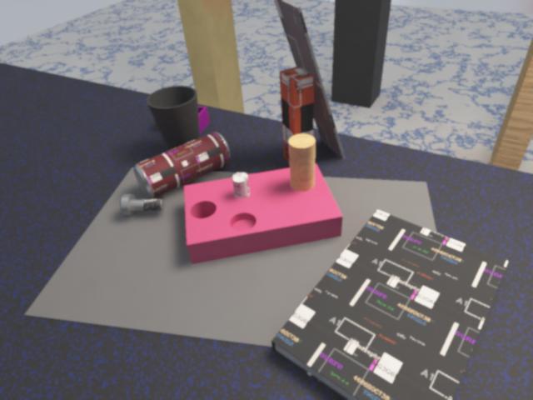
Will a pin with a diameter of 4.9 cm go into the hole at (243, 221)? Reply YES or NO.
NO
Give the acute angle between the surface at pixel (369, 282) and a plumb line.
around 90°
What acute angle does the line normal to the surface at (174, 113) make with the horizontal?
around 7°
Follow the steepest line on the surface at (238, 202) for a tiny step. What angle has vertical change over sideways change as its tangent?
around 1°
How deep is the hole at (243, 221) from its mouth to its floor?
around 1.2 cm
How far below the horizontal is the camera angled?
around 40°
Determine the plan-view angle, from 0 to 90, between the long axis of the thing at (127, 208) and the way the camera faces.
around 83°
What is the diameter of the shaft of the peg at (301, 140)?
around 3.2 cm
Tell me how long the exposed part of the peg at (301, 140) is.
around 6.5 cm
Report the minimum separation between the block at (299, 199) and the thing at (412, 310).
around 2.1 cm
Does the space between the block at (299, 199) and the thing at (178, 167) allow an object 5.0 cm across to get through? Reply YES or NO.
NO
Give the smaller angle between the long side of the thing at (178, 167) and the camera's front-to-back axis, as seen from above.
around 57°
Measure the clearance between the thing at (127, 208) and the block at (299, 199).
around 3.0 cm
